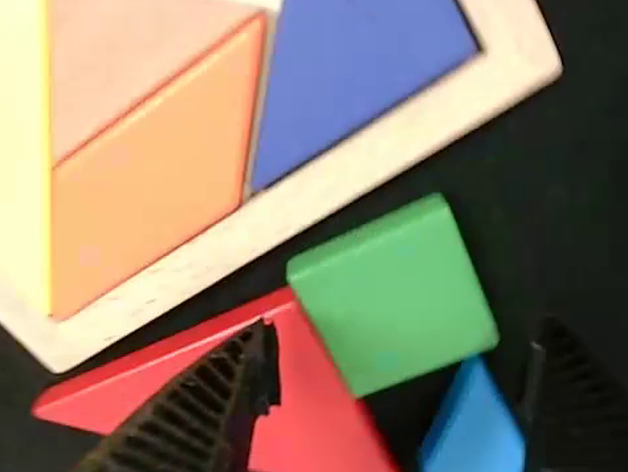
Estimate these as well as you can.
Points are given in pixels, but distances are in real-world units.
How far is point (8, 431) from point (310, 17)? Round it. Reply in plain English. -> A string stretched from point (8, 431) to point (310, 17) would measure 13 cm.
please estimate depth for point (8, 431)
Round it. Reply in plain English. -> From the lens, point (8, 431) is about 15 cm away.
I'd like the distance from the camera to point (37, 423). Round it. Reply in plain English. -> The scene depth at point (37, 423) is 15 cm.
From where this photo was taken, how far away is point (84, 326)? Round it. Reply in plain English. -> Along the camera's viewing axis, point (84, 326) is 14 cm out.
